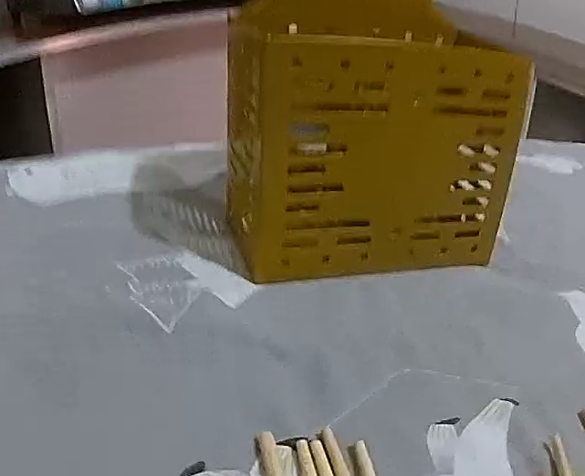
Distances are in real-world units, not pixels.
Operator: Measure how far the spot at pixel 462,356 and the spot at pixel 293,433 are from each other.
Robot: 9.7 cm.
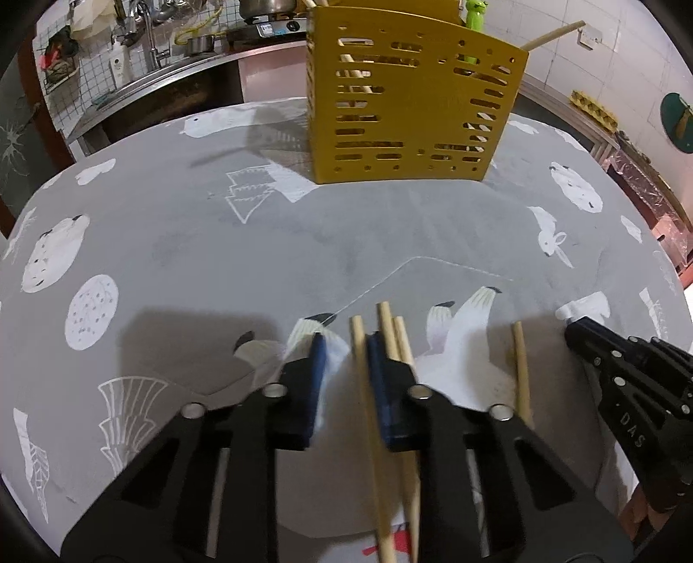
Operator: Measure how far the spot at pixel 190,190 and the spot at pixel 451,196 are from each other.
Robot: 20.6 cm.
